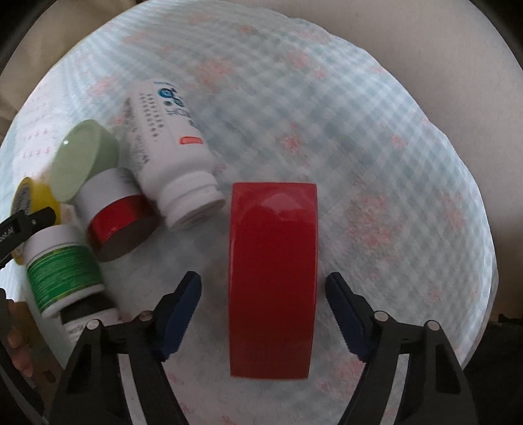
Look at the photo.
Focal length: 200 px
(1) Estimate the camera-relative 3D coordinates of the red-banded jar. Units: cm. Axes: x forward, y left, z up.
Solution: [7.7, 7.0, 0.3]
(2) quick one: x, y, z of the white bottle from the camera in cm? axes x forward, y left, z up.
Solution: [8.5, 4.4, 3.1]
